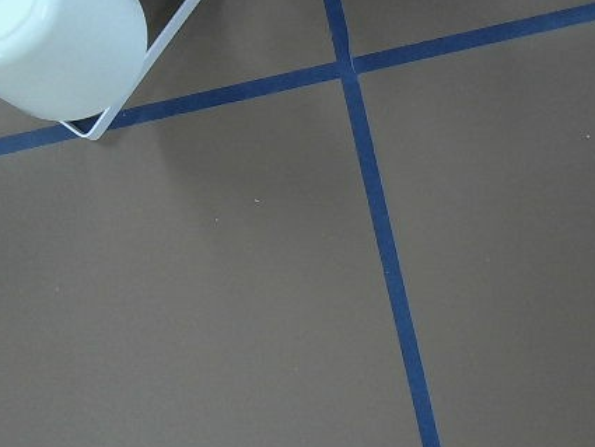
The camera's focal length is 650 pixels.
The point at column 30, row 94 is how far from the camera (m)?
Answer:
0.263
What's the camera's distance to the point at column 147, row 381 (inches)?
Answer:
15.1
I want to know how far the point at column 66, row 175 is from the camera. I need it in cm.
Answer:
38.8
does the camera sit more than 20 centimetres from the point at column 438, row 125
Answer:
Yes.
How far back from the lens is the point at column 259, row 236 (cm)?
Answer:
38.1
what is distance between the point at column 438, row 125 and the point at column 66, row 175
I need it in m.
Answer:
0.220
